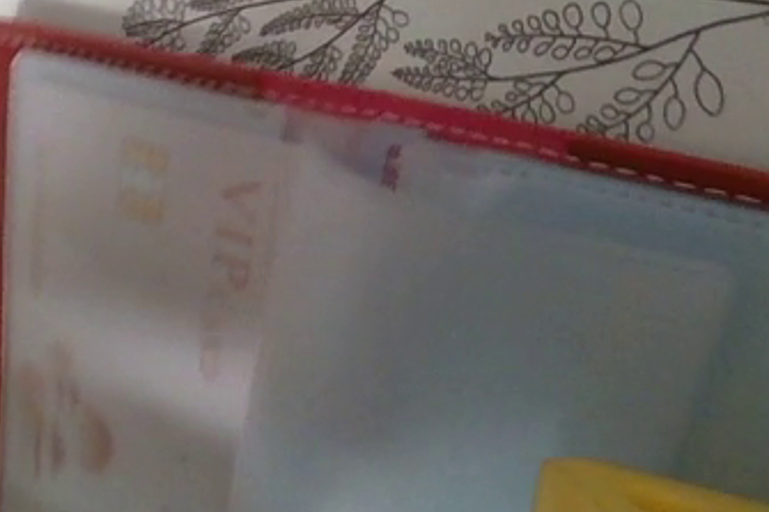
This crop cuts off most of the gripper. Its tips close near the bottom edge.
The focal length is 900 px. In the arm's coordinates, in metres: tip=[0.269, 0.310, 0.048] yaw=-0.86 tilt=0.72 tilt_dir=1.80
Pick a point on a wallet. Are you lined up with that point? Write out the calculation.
Wallet: at (299, 322)
Going straight down, the gripper lands at: (390, 419)
Error right in the image ≈ -0.014 m
Error up in the image ≈ 0.011 m
Image right, in the arm's axes = (cos(yaw), sin(yaw)) = (cos(-0.86), sin(-0.86)) = (0.652, -0.758)
Image up, in the arm's axes = (-sin(yaw), cos(yaw)) = (0.758, 0.652)
Move = error right × image right + error up × image up = -0.014 × (0.652, -0.758) + 0.011 × (0.758, 0.652) = (-0.001, 0.018) m
New position = tip + move = (0.269, 0.310) + (-0.001, 0.018) = (0.268, 0.328) m
Distance to move = √((-0.001)² + 0.018²) = 0.018 m
Lined up (within 0.02 m)? 0.018 < 0.02, so yes
